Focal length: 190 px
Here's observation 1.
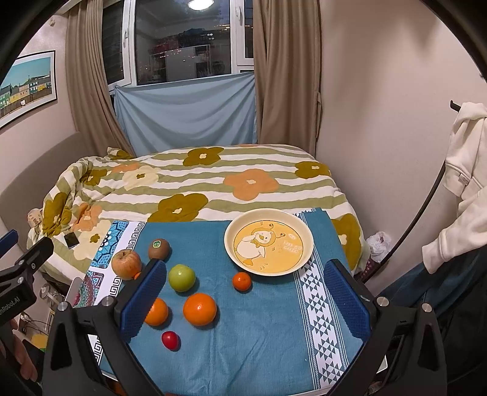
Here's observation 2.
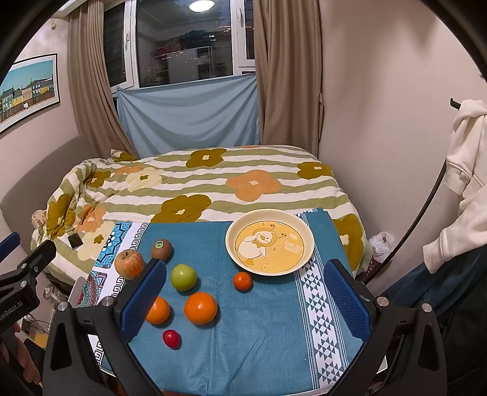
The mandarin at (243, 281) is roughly 3.8 cm across.
